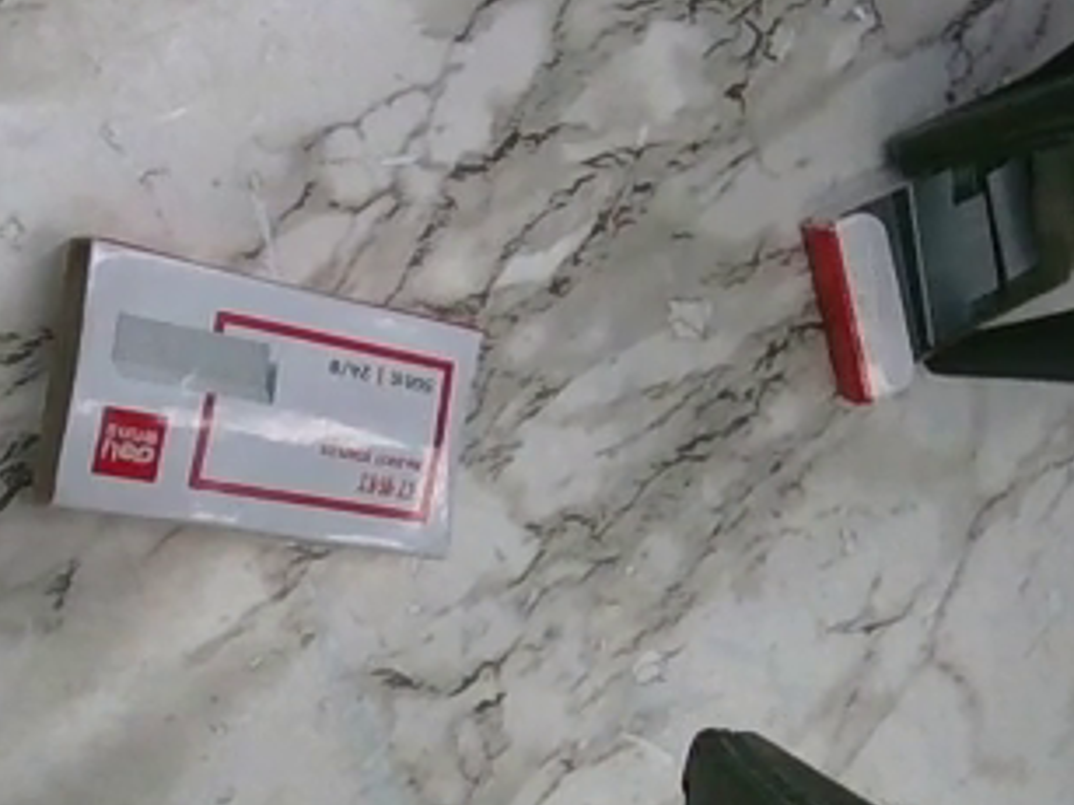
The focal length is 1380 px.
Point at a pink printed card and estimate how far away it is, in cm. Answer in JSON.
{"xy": [267, 428], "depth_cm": 20.9}
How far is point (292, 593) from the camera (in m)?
0.23
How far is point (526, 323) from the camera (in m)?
0.24
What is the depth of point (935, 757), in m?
0.32
